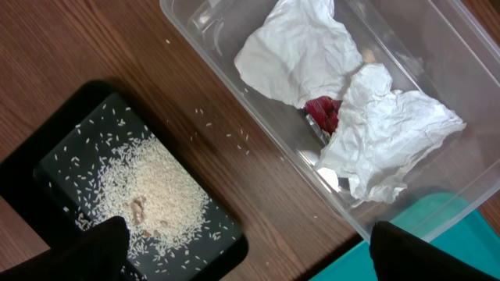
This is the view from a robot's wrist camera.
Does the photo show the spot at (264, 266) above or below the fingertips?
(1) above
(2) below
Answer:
2
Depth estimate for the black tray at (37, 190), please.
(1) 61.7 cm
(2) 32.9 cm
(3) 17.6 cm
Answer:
2
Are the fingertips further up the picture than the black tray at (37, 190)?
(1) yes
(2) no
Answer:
2
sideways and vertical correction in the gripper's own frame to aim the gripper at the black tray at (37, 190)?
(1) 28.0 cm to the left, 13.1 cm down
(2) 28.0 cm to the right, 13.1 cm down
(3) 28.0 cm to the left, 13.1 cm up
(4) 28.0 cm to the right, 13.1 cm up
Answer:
1
